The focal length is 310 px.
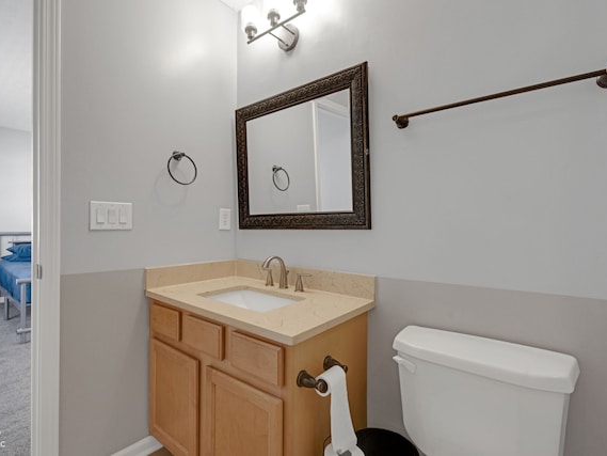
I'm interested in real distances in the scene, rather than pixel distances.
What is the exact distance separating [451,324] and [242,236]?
1.19 metres

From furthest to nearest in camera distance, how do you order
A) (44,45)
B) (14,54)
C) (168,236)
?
(14,54)
(168,236)
(44,45)

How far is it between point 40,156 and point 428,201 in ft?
4.94

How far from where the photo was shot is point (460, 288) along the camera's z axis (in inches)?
44.0

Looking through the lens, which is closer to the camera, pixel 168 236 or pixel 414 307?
pixel 414 307

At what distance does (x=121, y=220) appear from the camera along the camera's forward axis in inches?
54.6

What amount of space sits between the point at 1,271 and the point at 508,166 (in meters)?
5.07

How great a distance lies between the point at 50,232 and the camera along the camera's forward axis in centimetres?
119

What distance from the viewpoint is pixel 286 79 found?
63.8 inches

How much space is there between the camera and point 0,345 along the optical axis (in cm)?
276

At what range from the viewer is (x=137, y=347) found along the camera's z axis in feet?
4.80

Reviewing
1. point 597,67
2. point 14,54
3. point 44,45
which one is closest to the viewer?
point 597,67

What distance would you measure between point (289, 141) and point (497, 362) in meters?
1.26

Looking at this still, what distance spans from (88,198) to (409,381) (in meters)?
1.44

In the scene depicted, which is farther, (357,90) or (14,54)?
(14,54)

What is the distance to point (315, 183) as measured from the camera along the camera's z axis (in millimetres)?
1512

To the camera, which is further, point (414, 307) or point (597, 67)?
point (414, 307)

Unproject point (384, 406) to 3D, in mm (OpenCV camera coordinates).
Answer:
(333, 735, 1286)

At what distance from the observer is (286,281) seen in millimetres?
1536

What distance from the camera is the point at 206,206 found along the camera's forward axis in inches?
68.0

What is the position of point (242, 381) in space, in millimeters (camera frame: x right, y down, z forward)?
(-214, 537, 1080)

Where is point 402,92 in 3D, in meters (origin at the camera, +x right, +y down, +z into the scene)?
(0.39, -0.54, 1.24)

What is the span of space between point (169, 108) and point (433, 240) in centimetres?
140
